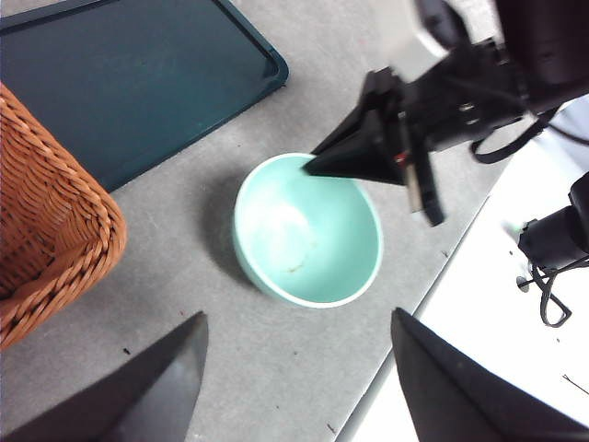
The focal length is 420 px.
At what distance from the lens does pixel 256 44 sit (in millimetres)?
448

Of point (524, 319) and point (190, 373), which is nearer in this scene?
point (190, 373)

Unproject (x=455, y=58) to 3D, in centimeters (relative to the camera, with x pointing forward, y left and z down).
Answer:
(25.4, -9.3, -9.9)

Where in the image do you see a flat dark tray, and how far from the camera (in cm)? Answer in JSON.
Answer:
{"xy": [139, 75], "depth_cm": 36.8}

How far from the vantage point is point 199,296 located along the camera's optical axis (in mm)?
314

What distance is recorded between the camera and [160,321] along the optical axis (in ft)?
0.969

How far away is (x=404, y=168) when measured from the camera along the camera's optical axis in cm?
29.0

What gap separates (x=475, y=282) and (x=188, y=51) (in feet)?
1.233

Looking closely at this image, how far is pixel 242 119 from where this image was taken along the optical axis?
40.3 cm

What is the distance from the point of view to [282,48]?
0.470 m

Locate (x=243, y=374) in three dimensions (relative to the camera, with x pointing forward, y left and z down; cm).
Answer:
(30.5, 4.2, 11.1)

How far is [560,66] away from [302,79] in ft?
0.954

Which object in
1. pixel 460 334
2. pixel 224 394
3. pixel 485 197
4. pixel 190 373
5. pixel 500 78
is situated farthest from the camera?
pixel 485 197

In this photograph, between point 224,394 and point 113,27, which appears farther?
point 113,27

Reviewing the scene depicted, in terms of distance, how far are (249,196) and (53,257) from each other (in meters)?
0.138

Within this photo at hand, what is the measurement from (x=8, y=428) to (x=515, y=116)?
34.7 cm

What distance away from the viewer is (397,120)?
291mm

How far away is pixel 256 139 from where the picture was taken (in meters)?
0.400

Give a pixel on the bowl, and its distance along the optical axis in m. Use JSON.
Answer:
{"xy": [308, 235], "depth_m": 0.370}
